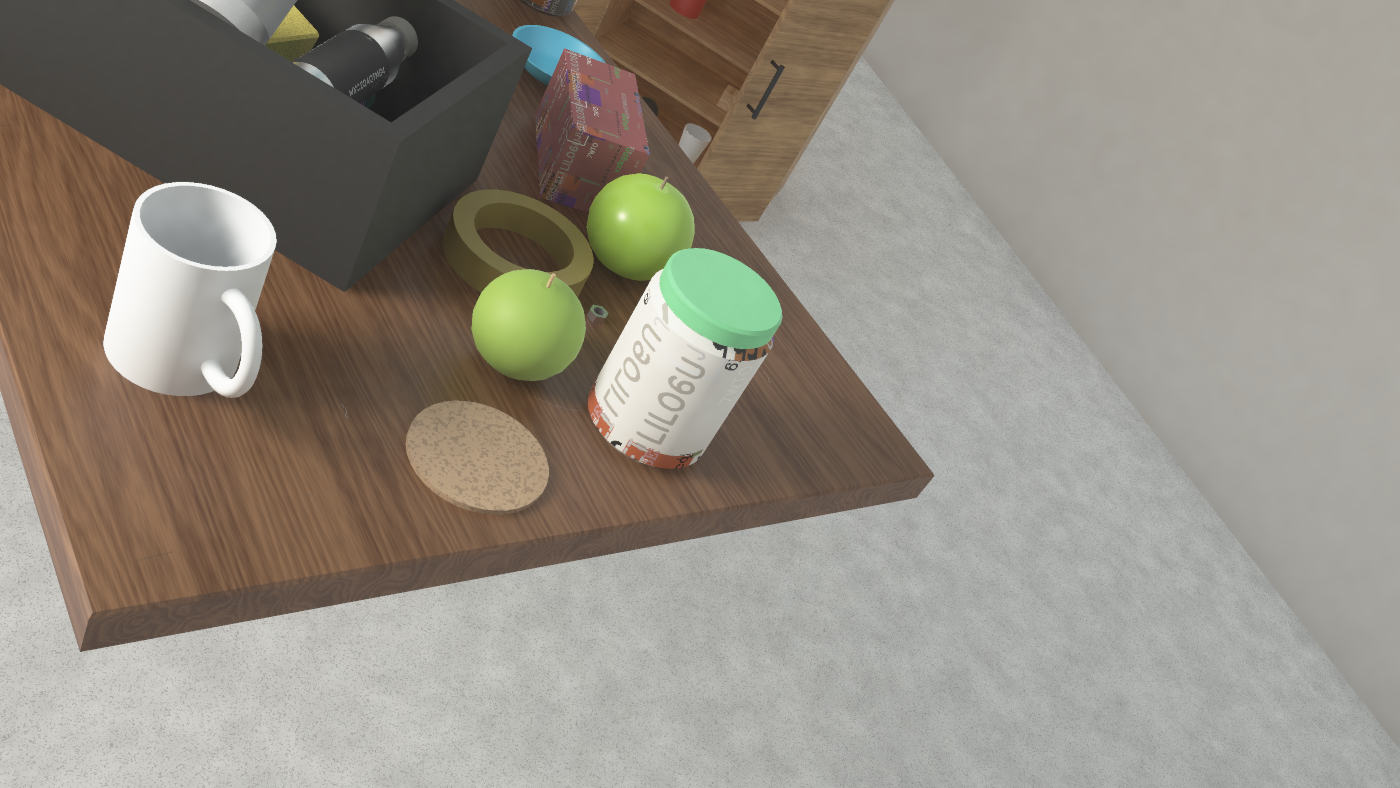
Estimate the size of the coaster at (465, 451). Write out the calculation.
Physical span ≈ 8.7 cm
Edges: (411, 425), (543, 490)
Span in pixels = √((543 − 411)² + (490 − 425)²) = 147 px
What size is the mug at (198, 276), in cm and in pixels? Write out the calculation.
Physical span ≈ 11.5 cm
Edges: (172, 394), (218, 188)
Span in pixels = √((218 − 172)² + (394 − 188)²) = 211 px
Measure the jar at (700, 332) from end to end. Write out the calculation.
Physical span ≈ 14.3 cm
Edges: (631, 458), (739, 262)
Span in pixels = √((739 − 631)² + (458 − 262)²) = 224 px
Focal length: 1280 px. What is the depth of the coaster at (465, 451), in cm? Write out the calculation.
Distance = focal length × physical span / span in pixels = 1280 × 8.7 / 147 = 75.8 cm
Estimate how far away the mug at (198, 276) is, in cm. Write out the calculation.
Distance = focal length × physical span / span in pixels = 1280 × 11.5 / 211 = 69.8 cm
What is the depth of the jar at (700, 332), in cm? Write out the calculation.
Distance = focal length × physical span / span in pixels = 1280 × 14.3 / 224 = 81.7 cm
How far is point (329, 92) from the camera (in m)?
0.760
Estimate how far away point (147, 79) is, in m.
0.785
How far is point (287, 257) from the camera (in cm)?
82.4
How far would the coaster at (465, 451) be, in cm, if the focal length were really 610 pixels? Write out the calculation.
Distance = focal length × physical span / span in pixels = 610 × 8.7 / 147 = 36.1 cm
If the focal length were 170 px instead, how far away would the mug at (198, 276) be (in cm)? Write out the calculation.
Distance = focal length × physical span / span in pixels = 170 × 11.5 / 211 = 9.3 cm
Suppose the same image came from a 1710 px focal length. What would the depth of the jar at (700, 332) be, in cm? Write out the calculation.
Distance = focal length × physical span / span in pixels = 1710 × 14.3 / 224 = 109.2 cm
